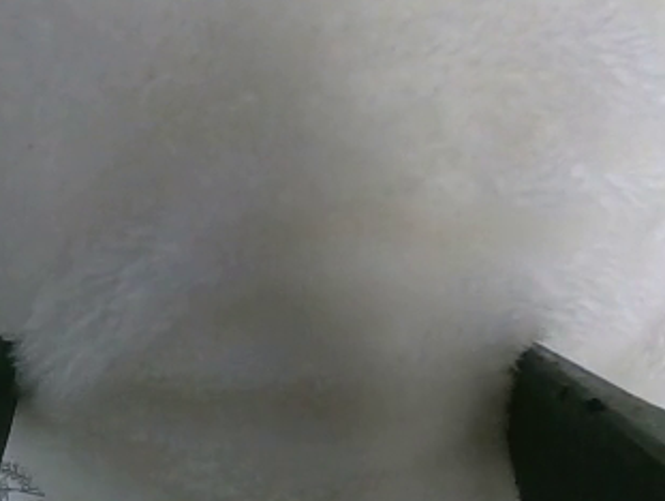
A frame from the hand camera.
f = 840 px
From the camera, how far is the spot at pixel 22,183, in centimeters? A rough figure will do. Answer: roughly 15 centimeters
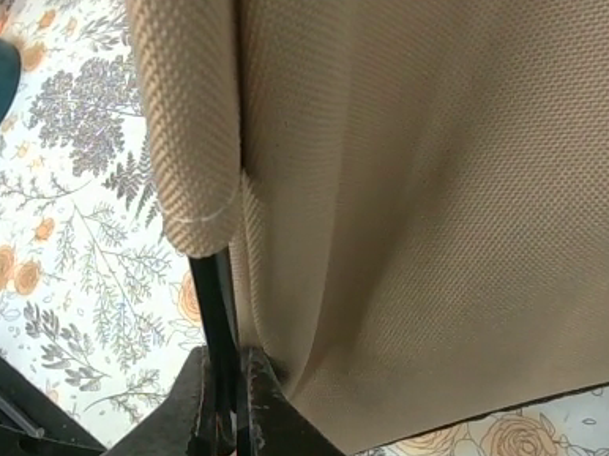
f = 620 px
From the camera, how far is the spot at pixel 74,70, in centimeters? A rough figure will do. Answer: roughly 51 centimeters
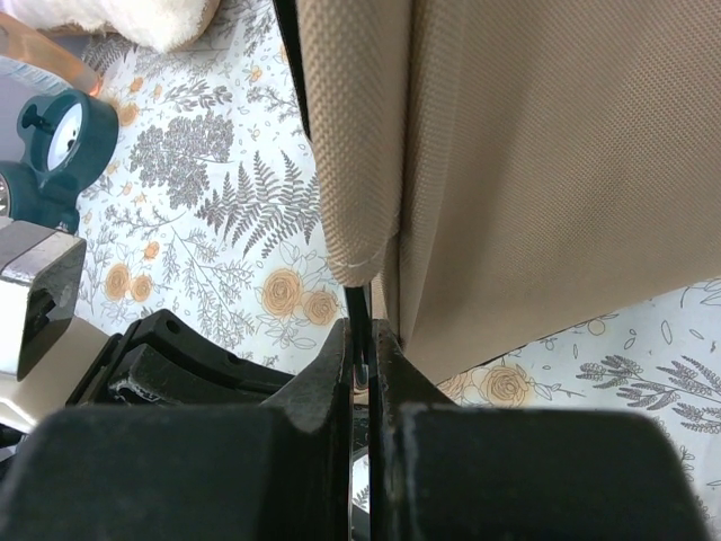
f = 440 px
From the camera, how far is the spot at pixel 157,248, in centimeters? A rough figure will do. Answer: roughly 44 centimeters
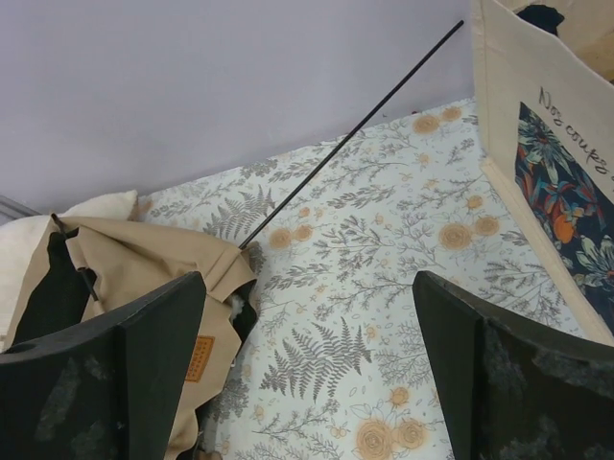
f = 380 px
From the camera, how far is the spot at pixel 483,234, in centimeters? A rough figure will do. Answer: roughly 47 centimeters
